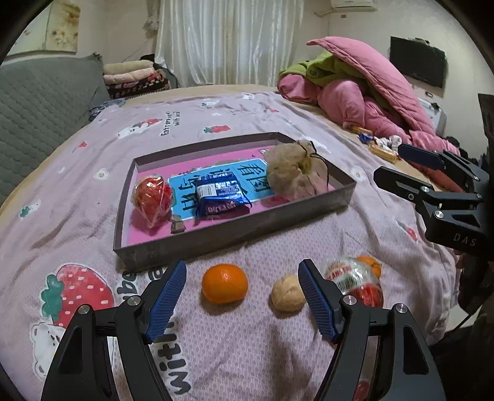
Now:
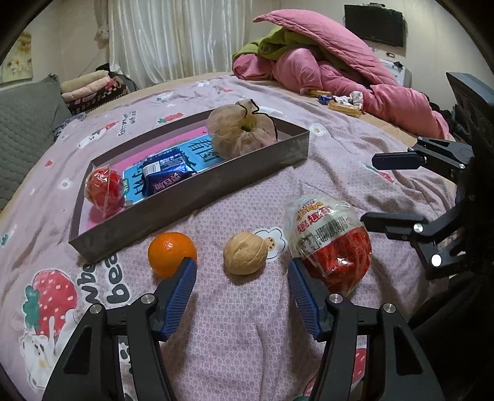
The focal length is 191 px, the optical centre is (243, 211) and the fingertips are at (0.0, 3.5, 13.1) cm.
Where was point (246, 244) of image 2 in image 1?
[296, 288]
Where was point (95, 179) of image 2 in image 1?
[147, 189]
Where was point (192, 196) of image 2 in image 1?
[247, 230]
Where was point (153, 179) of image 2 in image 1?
[208, 202]
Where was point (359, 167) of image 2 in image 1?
[392, 223]
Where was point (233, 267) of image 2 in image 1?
[280, 305]
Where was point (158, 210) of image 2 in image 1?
[212, 237]
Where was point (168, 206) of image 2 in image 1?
[222, 235]
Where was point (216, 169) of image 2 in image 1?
[274, 210]
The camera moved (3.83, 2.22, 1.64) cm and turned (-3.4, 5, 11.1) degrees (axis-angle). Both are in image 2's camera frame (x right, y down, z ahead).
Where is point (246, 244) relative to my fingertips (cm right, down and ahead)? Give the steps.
Same point in image 1: (296, 288)
Lens distortion: too large to triangulate
Depth by eye ≈ 13.2 cm
Right of the camera = (x − centre x) × depth ÷ focal length = (246 − 243) × 13.2 ÷ 191 = 0.2 cm
Down from the camera = (y − centre y) × depth ÷ focal length = (244 − 211) × 13.2 ÷ 191 = 2.3 cm
From the fingertips = (right, down, depth) − fingertips = (0.2, 2.3, 13.2) − (0.0, 3.5, 13.1) = (0.2, -1.2, 0.1) cm
Is that point where the fingertips would close? maybe
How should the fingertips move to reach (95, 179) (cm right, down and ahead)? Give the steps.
Same point in image 1: (147, 189)
Lens distortion: too large to triangulate
Depth by eye ≈ 16.1 cm
Right of the camera ≈ -16.3 cm
Down from the camera ≈ -3.5 cm
From the fingertips = (right, down, depth) − fingertips = (-16.3, -3.5, 16.1) − (0.0, 3.5, 13.1) = (-16.3, -7.0, 3.0) cm
Is that point where the fingertips would close? no
